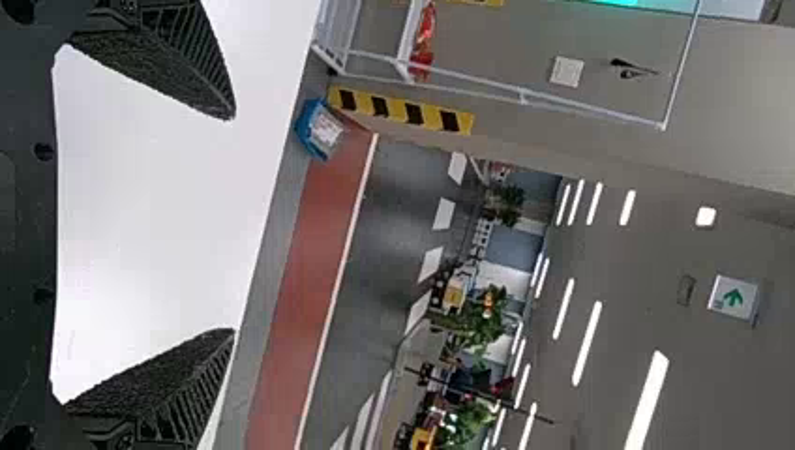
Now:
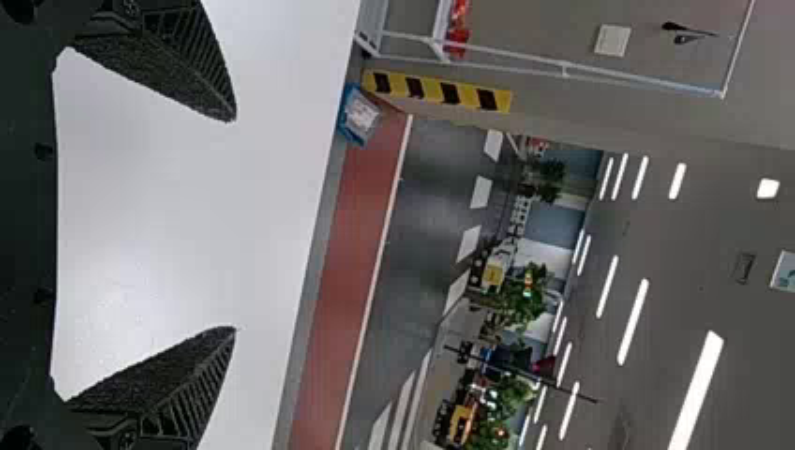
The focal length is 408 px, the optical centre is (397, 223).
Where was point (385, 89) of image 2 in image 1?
[350, 106]
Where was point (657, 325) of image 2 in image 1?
[609, 346]
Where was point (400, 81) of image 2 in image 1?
[365, 99]
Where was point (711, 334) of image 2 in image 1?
[658, 355]
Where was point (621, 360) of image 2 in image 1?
[576, 381]
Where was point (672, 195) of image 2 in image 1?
[622, 222]
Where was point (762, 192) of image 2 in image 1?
[700, 219]
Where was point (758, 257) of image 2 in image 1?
[699, 280]
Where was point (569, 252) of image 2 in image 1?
[527, 275]
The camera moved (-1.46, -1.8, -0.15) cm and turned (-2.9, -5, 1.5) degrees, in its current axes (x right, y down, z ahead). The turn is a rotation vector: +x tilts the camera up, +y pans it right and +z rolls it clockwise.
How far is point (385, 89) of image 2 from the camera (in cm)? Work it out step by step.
In image 1: (350, 106)
Lens distortion: small
With the camera's turn undone = (350, 106) rotated by (2.9, 5, -1.5) degrees = (382, 85)
Parallax in y = 85 − 89 = -4 px, too small to triangulate
Depth ≈ 216.7 cm
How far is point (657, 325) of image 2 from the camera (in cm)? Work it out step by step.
In image 1: (609, 346)
Lens distortion: small
With the camera's turn undone = (609, 346) rotated by (2.9, 5, -1.5) degrees = (656, 323)
Parallax in y = 323 − 325 = -2 px, too small to triangulate
Depth ≈ 475.3 cm
